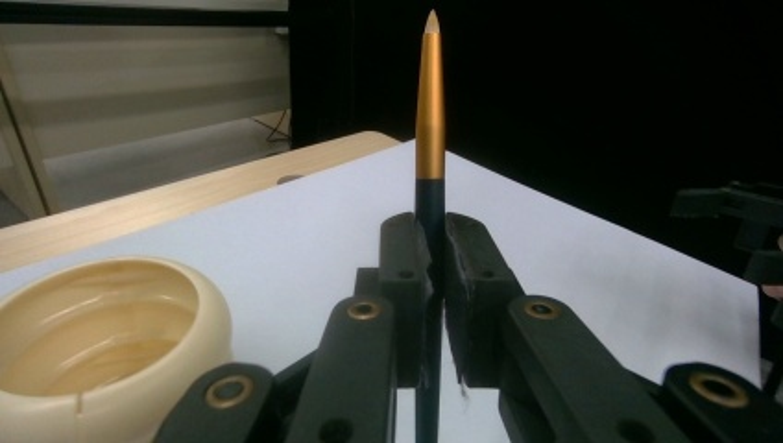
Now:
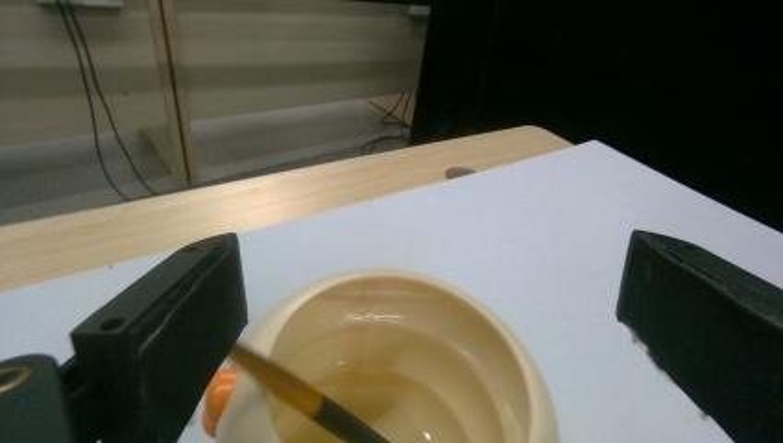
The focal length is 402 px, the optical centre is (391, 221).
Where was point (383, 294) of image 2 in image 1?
[129, 277]
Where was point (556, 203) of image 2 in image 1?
[371, 195]
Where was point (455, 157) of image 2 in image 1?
[292, 166]
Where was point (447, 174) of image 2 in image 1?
[279, 181]
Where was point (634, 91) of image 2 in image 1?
[473, 91]
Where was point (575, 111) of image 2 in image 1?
hidden
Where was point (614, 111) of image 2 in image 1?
[461, 110]
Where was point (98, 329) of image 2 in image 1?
on the gripper
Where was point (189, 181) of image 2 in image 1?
hidden
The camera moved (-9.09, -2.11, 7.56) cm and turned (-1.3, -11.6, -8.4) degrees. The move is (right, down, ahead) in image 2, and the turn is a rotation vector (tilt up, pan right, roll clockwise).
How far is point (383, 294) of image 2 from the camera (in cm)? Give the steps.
In image 1: (129, 277)
Lens distortion: small
Without the rotation = (129, 277) rotated by (1.3, 11.6, 8.4) degrees = (229, 233)
Shift in x = 229 - 383 = -154 px
Pixels from centre = 229 - 391 = -162 px
Depth = (focal length * move right - pixels from centre * move ahead) / shift = (402 * (-9.09) - (-162) * 7.56) / (-154) = (-3654.18 - (-1224.72)) / (-154) = -2429.46 / (-154) = 15.8 cm
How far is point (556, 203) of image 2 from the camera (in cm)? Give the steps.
In image 1: (371, 195)
Lens distortion: small
Without the rotation = (371, 195) rotated by (1.3, 11.6, 8.4) degrees = (457, 189)
Shift in x = 457 - 556 = -99 px
Pixels from centre = 457 - 391 = 66 px
Depth = (focal length * move right - pixels from centre * move ahead) / shift = (402 * (-9.09) - 66 * 7.56) / (-99) = (-3654.18 - 498.96) / (-99) = -4153.14 / (-99) = 42.0 cm
